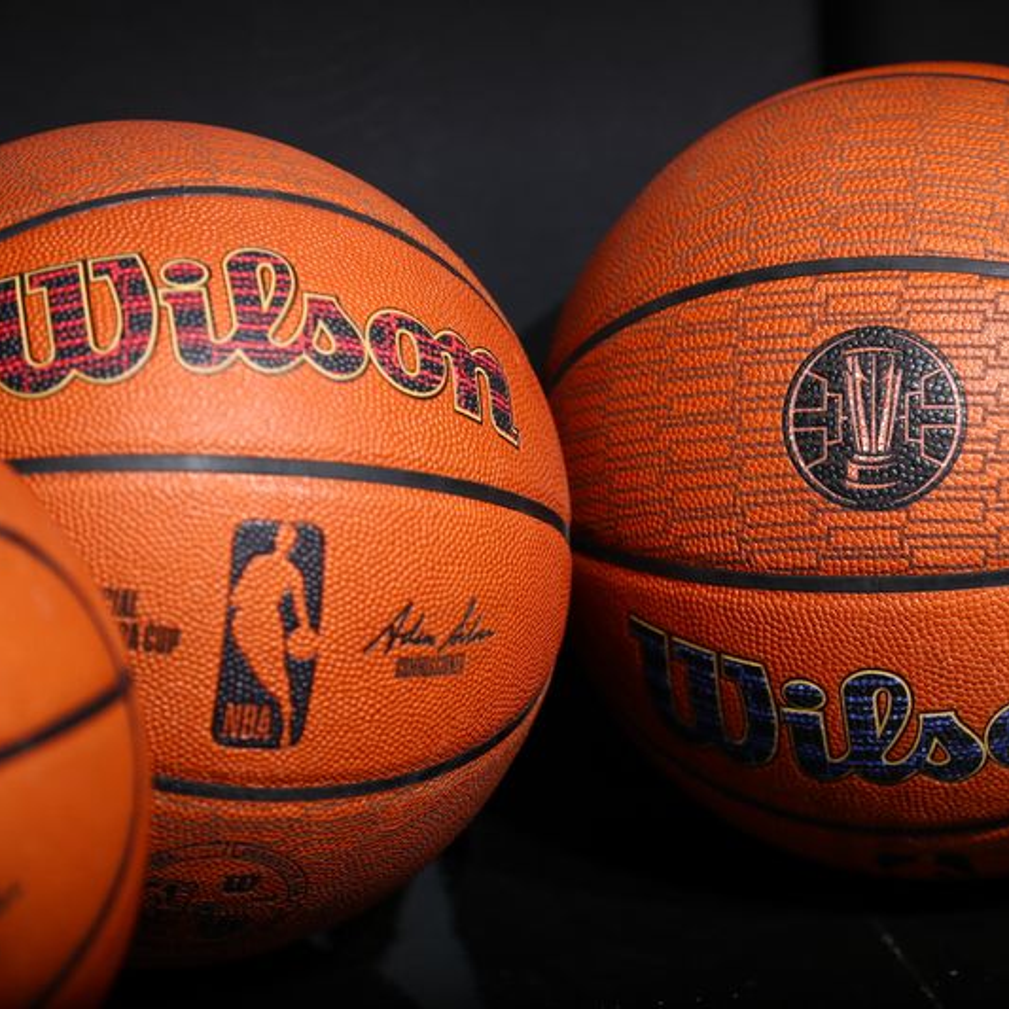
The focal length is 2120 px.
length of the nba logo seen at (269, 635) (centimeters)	6
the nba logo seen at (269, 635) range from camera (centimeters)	58
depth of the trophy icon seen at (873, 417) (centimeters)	64
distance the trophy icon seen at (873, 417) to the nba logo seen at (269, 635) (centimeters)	19
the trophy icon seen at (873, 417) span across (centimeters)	5
